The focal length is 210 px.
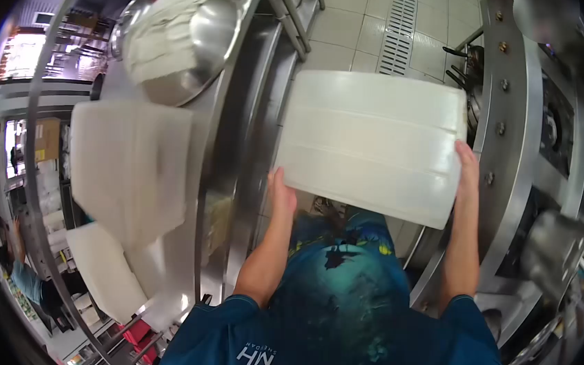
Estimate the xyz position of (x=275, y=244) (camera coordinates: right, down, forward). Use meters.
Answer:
(-0.038, 0.136, 0.456)

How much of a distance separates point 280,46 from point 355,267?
42.36 inches

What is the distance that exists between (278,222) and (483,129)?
0.803 metres

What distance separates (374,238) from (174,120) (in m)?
0.592

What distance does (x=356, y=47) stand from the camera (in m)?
1.088

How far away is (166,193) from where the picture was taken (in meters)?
0.441

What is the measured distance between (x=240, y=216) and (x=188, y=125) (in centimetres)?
73.9

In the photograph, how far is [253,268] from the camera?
0.416 metres

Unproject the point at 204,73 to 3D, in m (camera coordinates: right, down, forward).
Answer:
(-0.222, -0.270, 0.448)

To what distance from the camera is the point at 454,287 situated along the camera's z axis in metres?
0.287

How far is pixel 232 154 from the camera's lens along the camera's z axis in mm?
798

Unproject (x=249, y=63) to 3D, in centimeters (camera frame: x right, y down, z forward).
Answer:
(-16.8, -45.4, 71.7)

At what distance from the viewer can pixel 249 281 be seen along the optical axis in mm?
396

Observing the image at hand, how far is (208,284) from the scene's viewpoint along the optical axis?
0.974m

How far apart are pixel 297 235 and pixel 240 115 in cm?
48.6

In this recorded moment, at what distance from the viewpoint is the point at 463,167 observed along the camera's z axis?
342 mm

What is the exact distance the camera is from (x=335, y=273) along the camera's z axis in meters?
0.354
